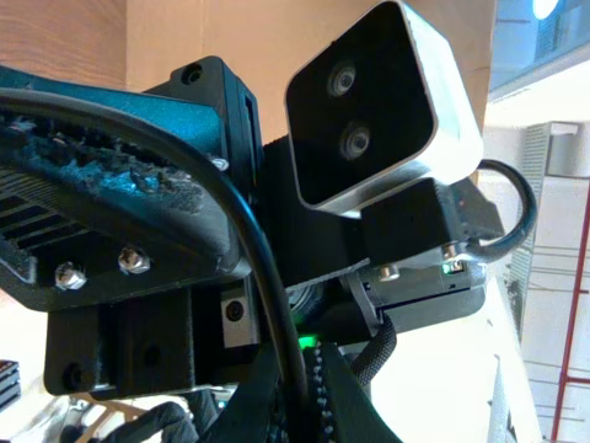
From the camera's point of view, is the point at (55,23) or the point at (280,44) farther away?
(A) the point at (55,23) (B) the point at (280,44)
B
Tell me the distance from the viewpoint to the point at (507,75).
(A) 671.8 cm (B) 208.2 cm (C) 307.6 cm (D) 454.6 cm
B
Let me know the depth of the point at (145,187).
(A) 5.7 cm (B) 8.9 cm (C) 3.6 cm
B
